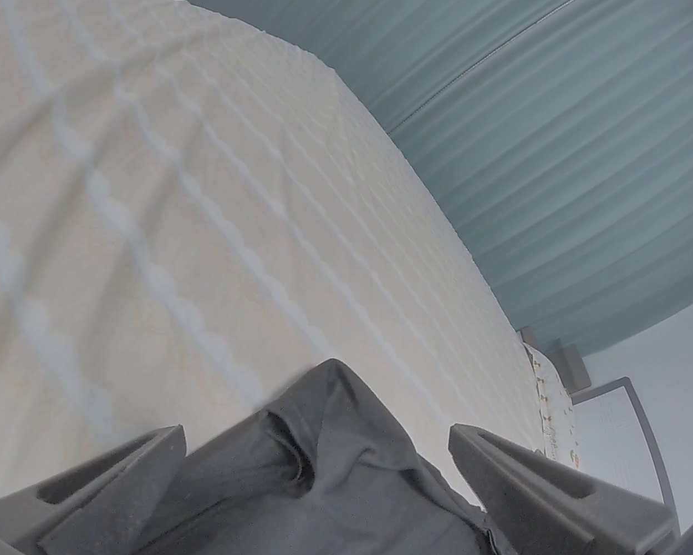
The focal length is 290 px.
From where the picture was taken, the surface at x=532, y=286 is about 143 centimeters away.
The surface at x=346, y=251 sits 35 centimeters from the camera.
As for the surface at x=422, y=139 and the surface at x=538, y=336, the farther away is the surface at x=538, y=336.
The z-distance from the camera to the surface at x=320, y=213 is 35 centimeters.
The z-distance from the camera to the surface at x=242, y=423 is 15 centimeters.
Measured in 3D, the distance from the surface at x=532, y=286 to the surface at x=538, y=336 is 34 centimeters.
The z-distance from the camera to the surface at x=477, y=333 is 66 centimeters.
